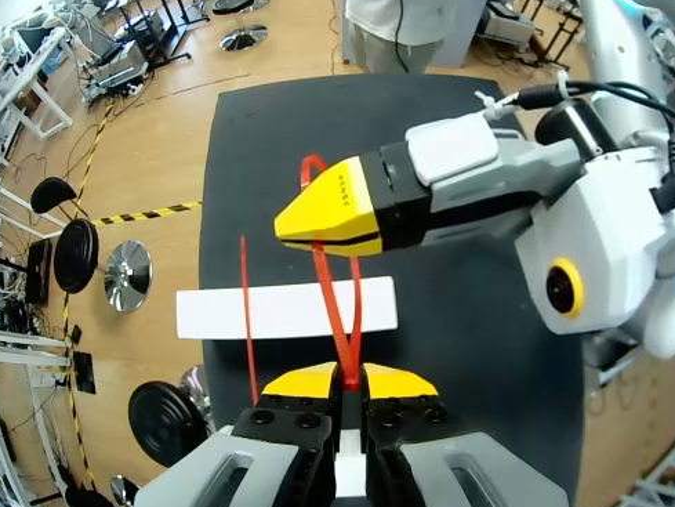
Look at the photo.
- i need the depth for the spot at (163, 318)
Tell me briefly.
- From the viewpoint of this photo, the spot at (163, 318) is 121.5 cm away.
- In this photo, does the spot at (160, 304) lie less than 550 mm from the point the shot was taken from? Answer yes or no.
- no
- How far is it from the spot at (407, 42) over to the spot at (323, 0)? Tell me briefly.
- The real-world distance between the spot at (407, 42) and the spot at (323, 0) is approximately 209.3 cm.
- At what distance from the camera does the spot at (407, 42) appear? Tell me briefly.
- The range from the camera to the spot at (407, 42) is 63.0 cm.
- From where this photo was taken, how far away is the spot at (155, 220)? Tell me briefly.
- The spot at (155, 220) is at a depth of 133.9 cm.
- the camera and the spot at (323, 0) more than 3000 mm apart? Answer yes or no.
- no
